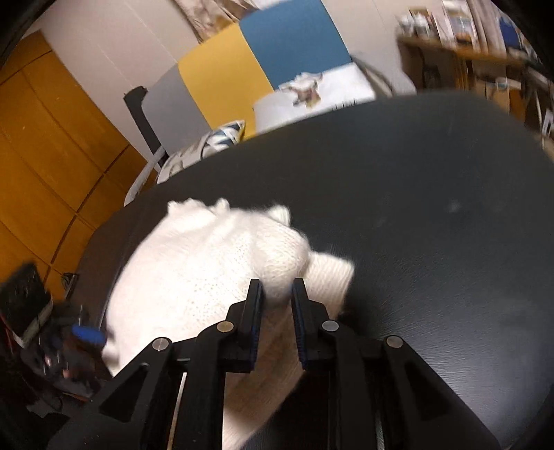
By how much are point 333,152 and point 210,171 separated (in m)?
0.240

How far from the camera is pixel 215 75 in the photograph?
2.535 feet

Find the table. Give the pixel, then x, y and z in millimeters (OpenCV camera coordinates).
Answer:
(433, 242), at (118, 8, 124)

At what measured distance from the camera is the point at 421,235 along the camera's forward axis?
131 millimetres

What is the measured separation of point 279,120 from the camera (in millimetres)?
657

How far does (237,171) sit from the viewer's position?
0.323 m

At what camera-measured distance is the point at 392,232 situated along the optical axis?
0.481ft

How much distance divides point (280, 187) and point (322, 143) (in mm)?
86

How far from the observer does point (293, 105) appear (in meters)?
0.630

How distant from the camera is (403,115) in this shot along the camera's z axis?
21.8 cm

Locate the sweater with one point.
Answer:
[214,263]

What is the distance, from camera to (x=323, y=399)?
100 mm

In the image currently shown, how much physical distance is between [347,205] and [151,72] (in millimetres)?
1531

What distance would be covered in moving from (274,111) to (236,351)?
0.774 meters

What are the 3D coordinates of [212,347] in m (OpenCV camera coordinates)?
(-0.020, 0.038, 0.061)

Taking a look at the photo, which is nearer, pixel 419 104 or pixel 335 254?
pixel 335 254

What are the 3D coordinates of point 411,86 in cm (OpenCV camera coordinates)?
(32.0, -33.4, 32.5)

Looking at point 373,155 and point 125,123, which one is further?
point 125,123

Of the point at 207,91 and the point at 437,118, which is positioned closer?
the point at 437,118
